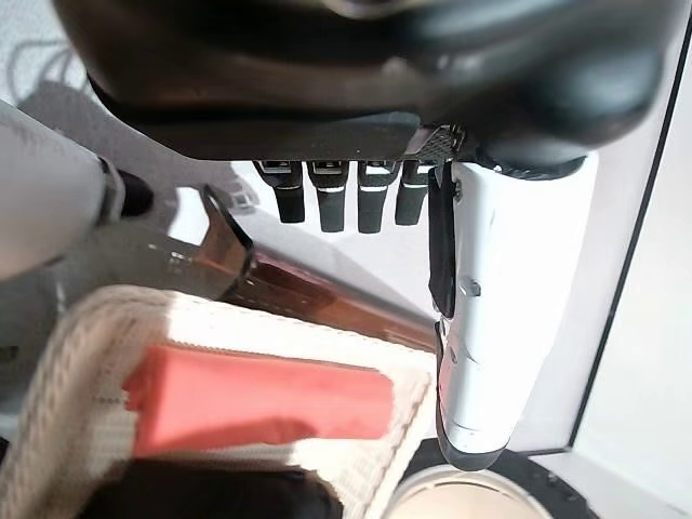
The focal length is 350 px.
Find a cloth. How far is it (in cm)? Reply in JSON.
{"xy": [155, 489], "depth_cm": 25.6}
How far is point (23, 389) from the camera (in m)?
0.45
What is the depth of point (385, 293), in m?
0.83
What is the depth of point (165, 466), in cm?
26.9
